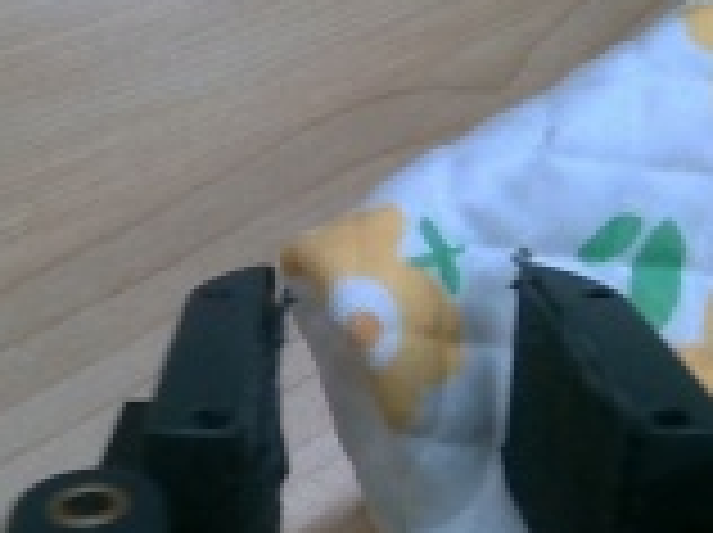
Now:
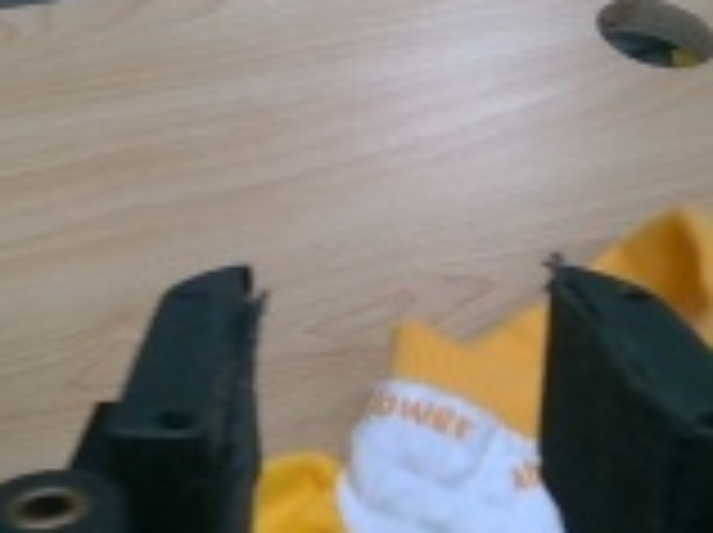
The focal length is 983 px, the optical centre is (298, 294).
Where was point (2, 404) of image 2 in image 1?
out of view
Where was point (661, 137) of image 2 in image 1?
out of view
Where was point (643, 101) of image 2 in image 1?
out of view
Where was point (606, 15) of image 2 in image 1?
out of view
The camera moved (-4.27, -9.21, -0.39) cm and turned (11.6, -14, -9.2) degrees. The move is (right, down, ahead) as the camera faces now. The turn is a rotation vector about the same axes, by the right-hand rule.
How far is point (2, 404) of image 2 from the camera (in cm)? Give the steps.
Same point in image 1: out of view, so can't triangulate
Estimated depth: about 26.8 cm
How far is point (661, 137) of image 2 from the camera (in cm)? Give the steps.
Same point in image 1: out of view, so can't triangulate
Estimated depth: about 36.0 cm
